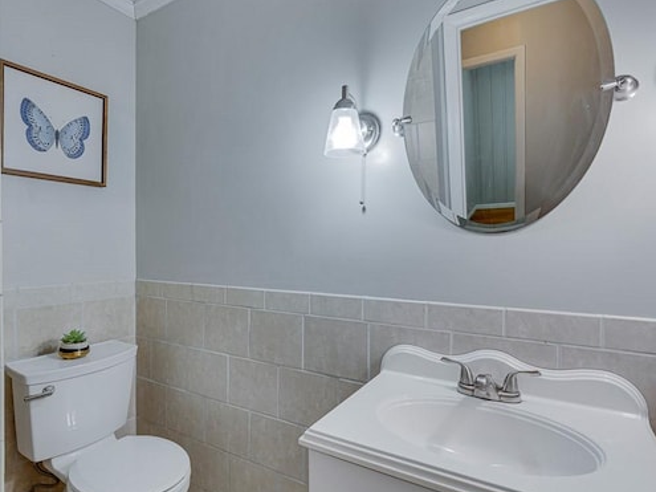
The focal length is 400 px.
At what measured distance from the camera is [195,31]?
181 centimetres

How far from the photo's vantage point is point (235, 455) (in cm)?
161

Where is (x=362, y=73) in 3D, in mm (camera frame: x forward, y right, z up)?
(1396, 111, 580)

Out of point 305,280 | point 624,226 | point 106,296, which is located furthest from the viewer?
point 106,296

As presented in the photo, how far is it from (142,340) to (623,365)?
1865 millimetres

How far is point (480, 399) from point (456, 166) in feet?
2.18

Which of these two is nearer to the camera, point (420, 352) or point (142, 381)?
point (420, 352)

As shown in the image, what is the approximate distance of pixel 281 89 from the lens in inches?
61.7

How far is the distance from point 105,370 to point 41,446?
0.32 metres

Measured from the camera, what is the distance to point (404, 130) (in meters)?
1.31

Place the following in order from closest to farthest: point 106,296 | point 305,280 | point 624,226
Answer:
point 624,226, point 305,280, point 106,296

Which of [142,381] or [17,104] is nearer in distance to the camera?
[17,104]

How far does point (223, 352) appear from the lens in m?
1.66

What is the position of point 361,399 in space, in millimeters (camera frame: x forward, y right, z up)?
(1045, 82, -398)

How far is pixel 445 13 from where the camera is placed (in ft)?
4.09

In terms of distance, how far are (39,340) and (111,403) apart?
15.6 inches

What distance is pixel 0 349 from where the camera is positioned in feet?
1.64

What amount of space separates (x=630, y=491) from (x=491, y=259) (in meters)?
0.61

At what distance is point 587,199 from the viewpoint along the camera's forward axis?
110cm

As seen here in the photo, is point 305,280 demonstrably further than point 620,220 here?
Yes

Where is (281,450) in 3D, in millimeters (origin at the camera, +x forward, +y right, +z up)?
(1494, -178, -771)

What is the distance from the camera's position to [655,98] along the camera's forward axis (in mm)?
1037

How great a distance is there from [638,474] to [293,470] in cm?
106
